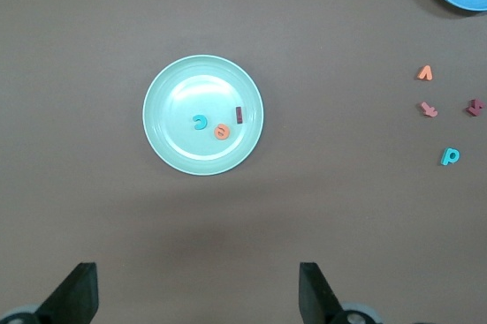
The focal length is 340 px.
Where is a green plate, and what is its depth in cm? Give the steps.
Position in the image: (192, 84)
Opposite edges: (142, 115), (263, 115)
Apparent size = 263 - 142 = 121 px
Actual size ≈ 19.8 cm
Distance = focal length · actual size / apparent size = 340 · 19.8 / 121 = 55.6 cm
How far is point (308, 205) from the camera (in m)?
0.60
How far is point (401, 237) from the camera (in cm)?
60.9
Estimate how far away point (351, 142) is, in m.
0.59
